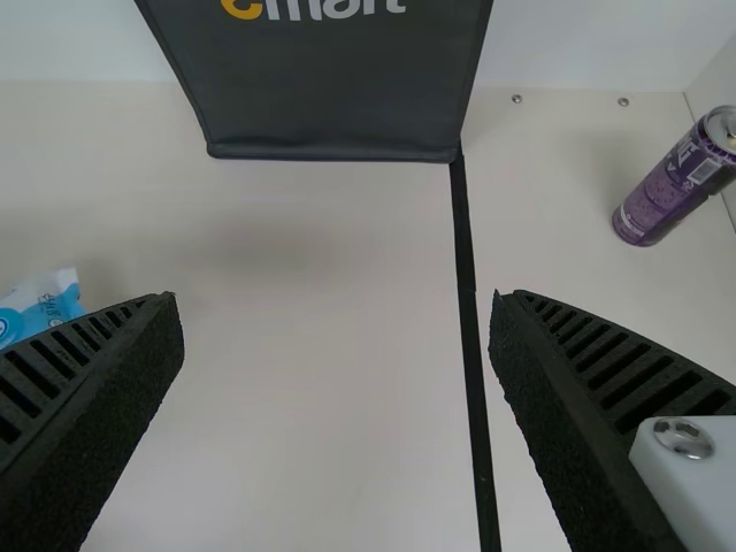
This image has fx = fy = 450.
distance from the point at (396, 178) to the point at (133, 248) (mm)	301
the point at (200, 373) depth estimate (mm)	430
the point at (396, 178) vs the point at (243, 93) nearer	point at (243, 93)
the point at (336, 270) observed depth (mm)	478
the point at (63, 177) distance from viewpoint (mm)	523
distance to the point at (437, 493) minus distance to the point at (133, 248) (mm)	-96
